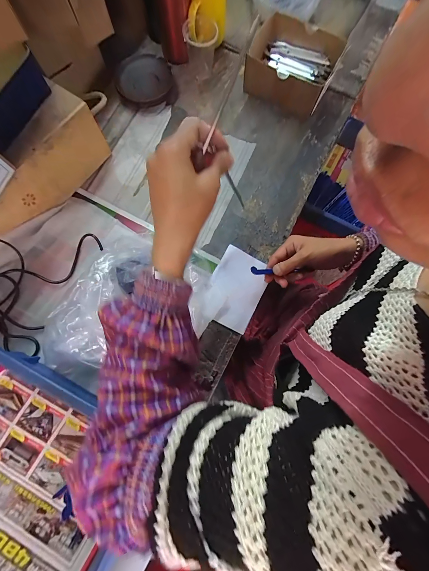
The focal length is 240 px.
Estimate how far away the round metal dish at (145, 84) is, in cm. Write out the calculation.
Endpoints: (115, 81), (173, 81)
Physical size ≈ 12.0 cm
Size in the image = 173 − 115 = 58 px
Depth = focal length × physical size / size in the image = 240 × 12.0 / 58 = 49.7 cm
